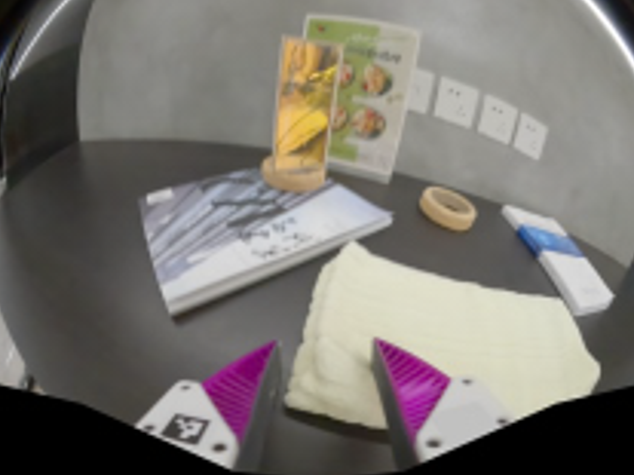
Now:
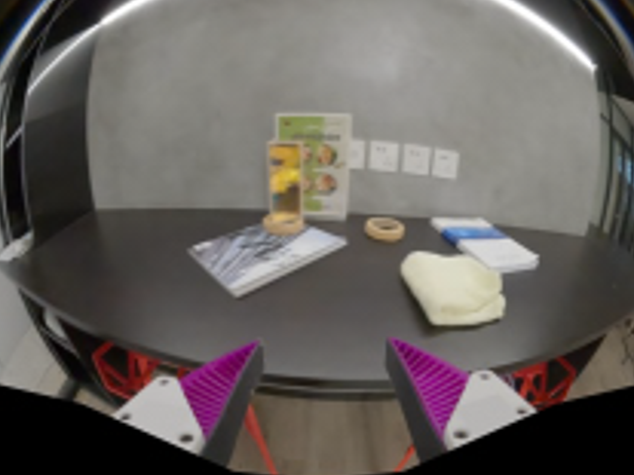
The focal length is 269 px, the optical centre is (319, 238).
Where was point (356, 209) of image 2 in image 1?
[405, 170]
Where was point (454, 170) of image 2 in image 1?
[540, 148]
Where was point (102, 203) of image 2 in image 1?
[86, 134]
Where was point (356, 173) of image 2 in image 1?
[415, 117]
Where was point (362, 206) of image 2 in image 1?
[414, 167]
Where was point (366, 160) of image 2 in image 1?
[431, 102]
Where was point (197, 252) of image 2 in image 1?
[147, 207]
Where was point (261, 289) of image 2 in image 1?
[218, 303]
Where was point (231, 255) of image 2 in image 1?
[191, 220]
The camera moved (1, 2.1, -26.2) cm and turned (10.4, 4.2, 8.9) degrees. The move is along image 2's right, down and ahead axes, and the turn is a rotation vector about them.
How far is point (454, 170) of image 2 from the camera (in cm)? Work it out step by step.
In image 1: (540, 148)
Lens distortion: too large to triangulate
Depth ≈ 76.3 cm
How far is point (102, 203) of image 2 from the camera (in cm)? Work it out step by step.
In image 1: (86, 134)
Lens distortion: too large to triangulate
Depth ≈ 88.3 cm
